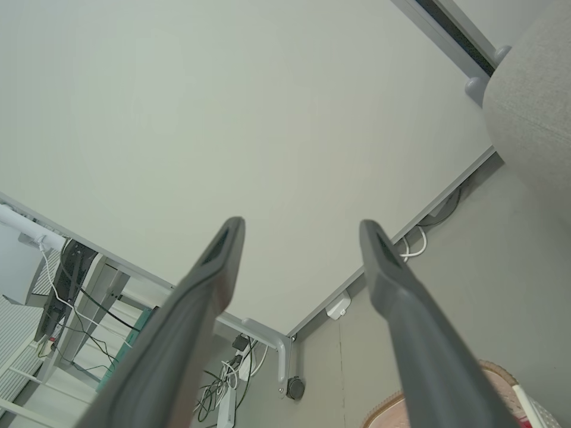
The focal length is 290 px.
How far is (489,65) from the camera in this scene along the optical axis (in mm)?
593

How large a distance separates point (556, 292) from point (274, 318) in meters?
0.786

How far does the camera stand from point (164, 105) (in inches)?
26.68

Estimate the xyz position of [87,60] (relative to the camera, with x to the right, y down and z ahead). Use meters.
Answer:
(-0.430, -0.334, 0.639)

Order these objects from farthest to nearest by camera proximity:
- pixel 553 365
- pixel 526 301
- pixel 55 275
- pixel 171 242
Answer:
1. pixel 55 275
2. pixel 171 242
3. pixel 526 301
4. pixel 553 365

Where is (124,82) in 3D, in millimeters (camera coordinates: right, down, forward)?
(-358, -293, 657)

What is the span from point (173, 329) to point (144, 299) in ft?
7.423

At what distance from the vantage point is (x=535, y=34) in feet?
1.045

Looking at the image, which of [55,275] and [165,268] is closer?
[165,268]

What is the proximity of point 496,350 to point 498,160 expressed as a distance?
490mm

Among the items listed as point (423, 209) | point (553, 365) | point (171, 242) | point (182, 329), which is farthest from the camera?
point (171, 242)

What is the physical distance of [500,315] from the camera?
52.5cm

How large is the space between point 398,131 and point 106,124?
69.2cm

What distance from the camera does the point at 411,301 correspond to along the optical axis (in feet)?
0.225

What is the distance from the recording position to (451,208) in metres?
0.783

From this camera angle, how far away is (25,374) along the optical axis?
212.9 centimetres

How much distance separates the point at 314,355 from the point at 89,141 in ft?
2.987

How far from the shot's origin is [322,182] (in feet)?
2.454

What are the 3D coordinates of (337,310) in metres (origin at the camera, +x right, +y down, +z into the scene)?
(0.172, 0.322, 0.969)

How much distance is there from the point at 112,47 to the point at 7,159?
0.443 metres

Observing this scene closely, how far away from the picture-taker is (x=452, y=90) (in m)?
0.617

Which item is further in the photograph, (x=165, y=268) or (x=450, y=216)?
(x=165, y=268)

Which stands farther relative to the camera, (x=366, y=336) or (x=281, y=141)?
(x=366, y=336)
